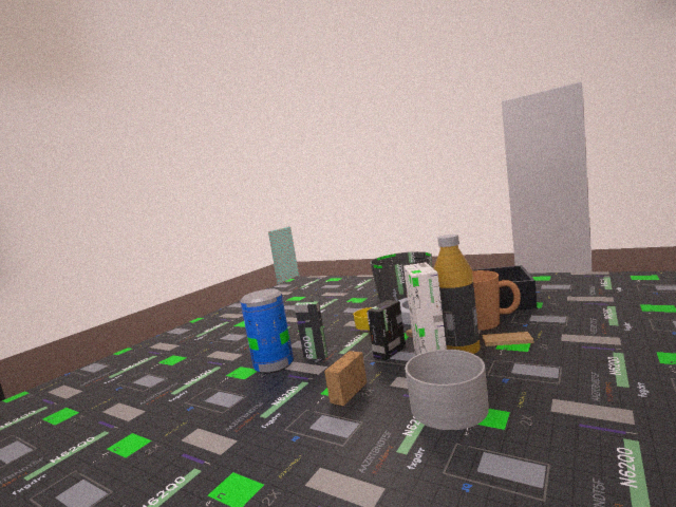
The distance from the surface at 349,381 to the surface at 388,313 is 138 mm.
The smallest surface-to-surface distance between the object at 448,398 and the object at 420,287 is 35 mm.
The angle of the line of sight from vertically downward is 81 degrees.
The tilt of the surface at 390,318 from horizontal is 90 degrees.
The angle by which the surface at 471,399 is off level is 90 degrees.
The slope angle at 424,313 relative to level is 90 degrees.
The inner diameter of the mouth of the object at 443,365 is 83 mm.
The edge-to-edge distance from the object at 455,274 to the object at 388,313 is 56 mm.
